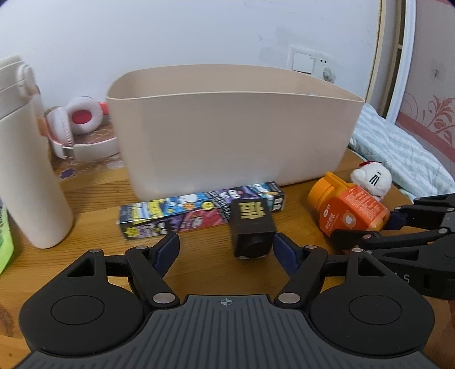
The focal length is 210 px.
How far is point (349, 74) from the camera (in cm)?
52.9
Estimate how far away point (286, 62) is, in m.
0.451
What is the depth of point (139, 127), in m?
0.142
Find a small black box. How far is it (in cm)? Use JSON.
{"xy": [251, 230], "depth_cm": 15.6}
